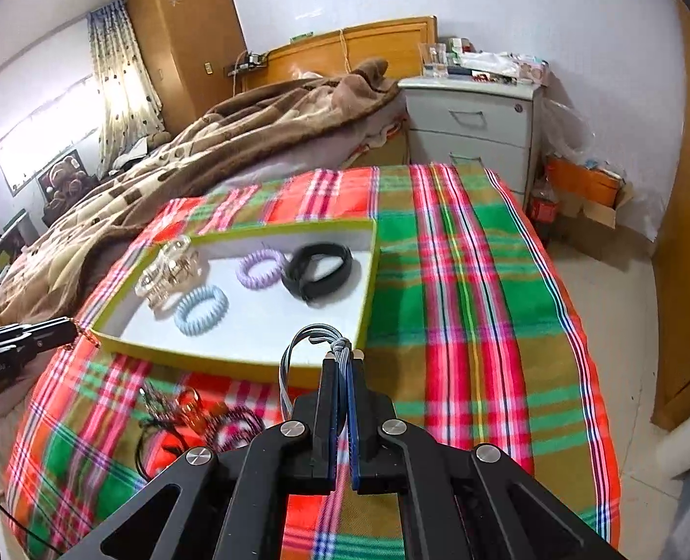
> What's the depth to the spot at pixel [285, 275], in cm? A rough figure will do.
25 cm
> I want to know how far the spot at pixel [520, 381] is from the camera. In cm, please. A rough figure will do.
16 cm
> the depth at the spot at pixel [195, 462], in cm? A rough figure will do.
6 cm
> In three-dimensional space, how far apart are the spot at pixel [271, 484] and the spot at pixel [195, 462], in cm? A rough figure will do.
2 cm
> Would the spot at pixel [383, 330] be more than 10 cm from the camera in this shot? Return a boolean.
true
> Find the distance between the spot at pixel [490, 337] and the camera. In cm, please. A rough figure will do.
19 cm
